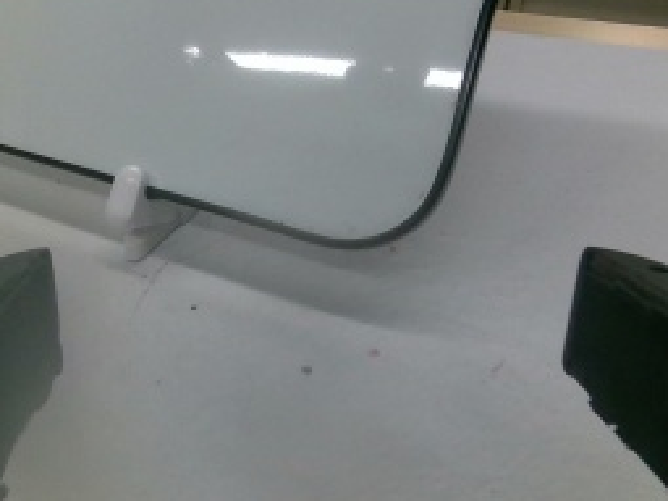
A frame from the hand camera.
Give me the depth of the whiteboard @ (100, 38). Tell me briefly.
Somewhere near 20.6 centimetres.
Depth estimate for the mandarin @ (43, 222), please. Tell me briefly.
No mandarin in view, so I can't say.
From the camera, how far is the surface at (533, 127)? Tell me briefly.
Estimated at 29.0 centimetres.
